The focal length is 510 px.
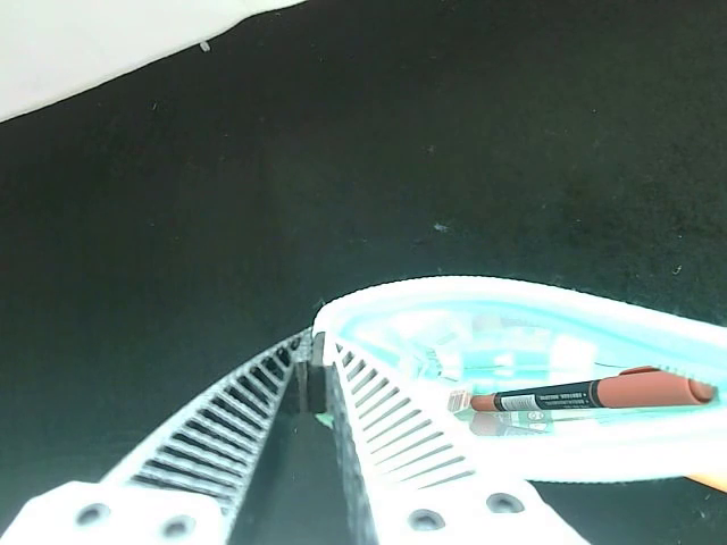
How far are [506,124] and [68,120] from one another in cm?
31.3

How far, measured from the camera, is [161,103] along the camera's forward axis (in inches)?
14.38

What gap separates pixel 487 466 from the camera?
89 millimetres

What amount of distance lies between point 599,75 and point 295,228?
0.667ft

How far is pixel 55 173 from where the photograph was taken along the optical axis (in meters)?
0.378

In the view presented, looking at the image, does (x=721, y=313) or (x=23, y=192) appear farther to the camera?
(x=23, y=192)

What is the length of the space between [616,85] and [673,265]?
4.22 inches

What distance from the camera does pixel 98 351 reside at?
0.356 m

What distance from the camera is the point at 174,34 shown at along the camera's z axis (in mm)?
366

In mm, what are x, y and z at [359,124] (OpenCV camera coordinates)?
(-2, -95, 331)

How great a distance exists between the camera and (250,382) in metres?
0.115

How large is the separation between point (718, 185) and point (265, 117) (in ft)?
0.899

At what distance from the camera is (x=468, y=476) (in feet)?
0.290

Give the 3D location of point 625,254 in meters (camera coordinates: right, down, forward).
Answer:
(0.146, -0.009, 0.287)

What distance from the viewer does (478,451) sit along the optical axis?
0.305 ft
